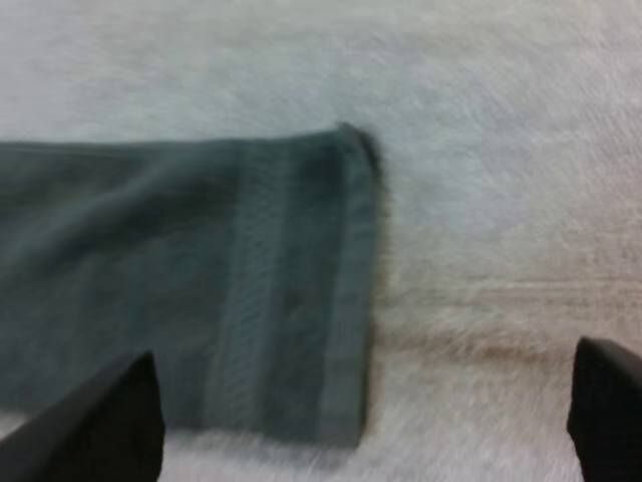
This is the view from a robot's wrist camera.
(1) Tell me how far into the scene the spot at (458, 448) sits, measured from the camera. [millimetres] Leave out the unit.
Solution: 260
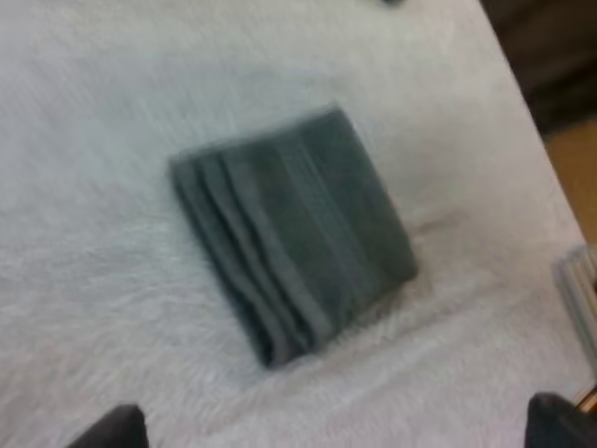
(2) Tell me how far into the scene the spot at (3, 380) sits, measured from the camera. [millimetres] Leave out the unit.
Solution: 243
